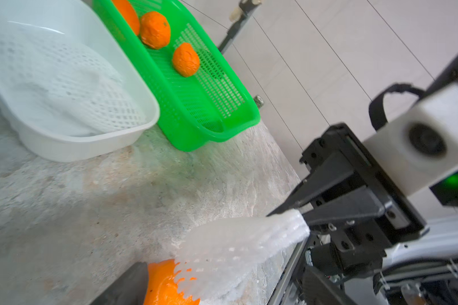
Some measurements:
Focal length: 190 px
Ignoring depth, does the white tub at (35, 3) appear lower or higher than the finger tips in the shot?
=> higher
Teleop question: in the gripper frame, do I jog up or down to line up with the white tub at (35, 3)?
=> up
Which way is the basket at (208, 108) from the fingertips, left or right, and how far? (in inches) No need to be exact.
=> left 2 inches
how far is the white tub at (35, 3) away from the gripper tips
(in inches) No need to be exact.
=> 17 inches
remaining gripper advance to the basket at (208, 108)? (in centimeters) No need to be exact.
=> 44 centimeters
